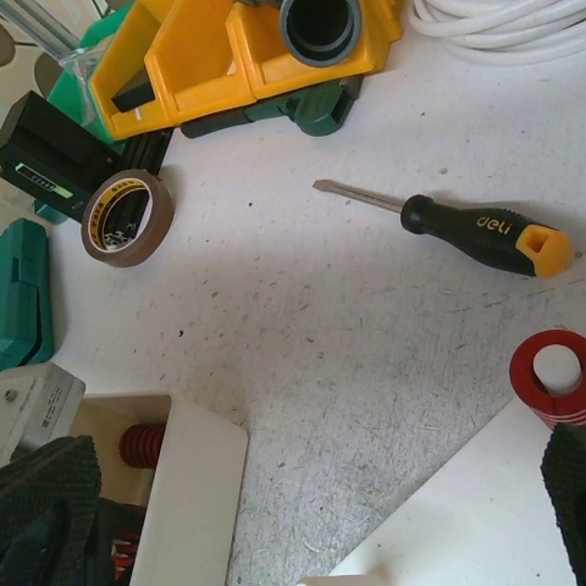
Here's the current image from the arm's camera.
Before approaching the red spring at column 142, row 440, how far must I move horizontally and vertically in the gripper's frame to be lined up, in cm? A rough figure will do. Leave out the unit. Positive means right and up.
-11, -16

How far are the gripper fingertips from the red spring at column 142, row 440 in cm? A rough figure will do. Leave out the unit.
25

